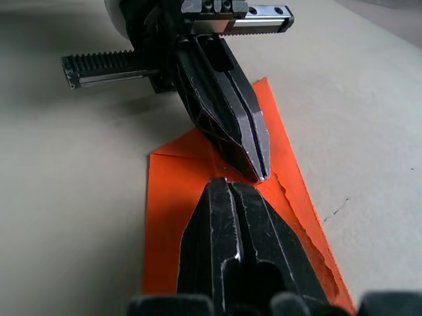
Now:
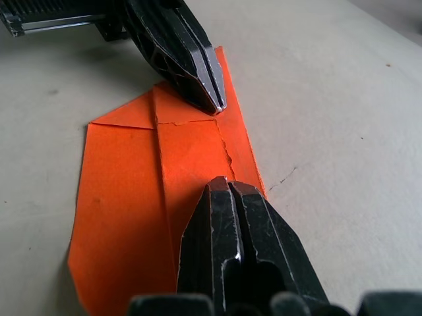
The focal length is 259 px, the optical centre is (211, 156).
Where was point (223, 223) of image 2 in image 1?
on the gripper
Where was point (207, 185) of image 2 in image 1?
on the gripper
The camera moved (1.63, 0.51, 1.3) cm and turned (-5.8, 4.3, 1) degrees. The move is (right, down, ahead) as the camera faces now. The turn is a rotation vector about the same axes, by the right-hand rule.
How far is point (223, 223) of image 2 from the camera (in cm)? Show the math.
In image 1: it moves with the camera, so can't triangulate
Depth ≈ 6.7 cm
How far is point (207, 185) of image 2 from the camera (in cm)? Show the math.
In image 1: it moves with the camera, so can't triangulate
Depth ≈ 9.1 cm
